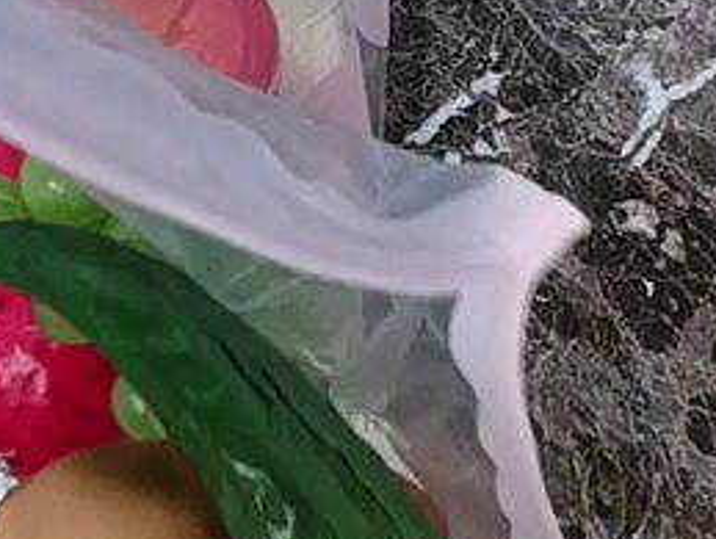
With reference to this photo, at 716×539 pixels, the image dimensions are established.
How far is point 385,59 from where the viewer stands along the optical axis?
308mm

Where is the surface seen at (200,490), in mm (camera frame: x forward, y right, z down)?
(147, -24, 35)

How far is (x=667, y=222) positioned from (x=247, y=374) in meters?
0.198

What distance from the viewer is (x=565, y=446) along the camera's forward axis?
28.9 centimetres

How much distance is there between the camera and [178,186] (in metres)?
0.078

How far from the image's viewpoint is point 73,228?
6.50 inches

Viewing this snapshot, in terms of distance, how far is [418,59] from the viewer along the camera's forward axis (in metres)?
0.313

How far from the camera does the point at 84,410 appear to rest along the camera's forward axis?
0.200 meters

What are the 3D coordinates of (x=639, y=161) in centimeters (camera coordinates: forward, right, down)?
(30.2, 9.3, -3.3)

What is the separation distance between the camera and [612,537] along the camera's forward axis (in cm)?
28.3

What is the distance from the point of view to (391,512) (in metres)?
0.136

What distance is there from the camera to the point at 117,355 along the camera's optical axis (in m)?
0.145

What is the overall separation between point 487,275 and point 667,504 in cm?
21.9

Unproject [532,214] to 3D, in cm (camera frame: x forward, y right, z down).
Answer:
(10.1, 1.9, -0.6)
